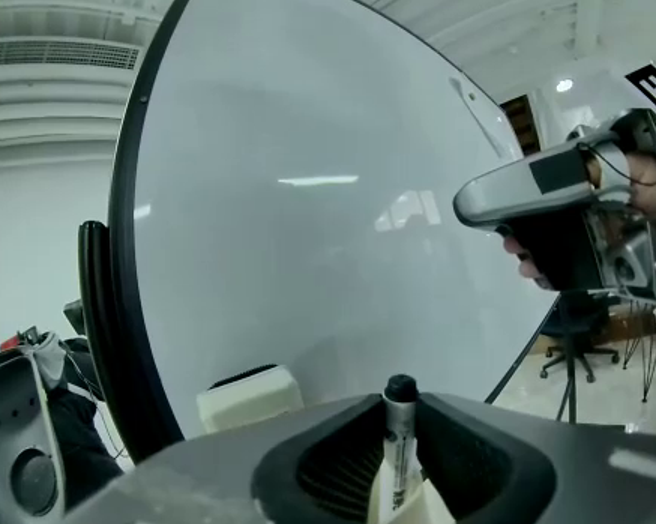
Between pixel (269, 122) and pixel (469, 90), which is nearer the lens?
pixel (269, 122)
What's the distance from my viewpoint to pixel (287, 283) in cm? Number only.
18.5
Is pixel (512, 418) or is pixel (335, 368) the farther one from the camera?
pixel (335, 368)
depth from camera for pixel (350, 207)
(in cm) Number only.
22.8
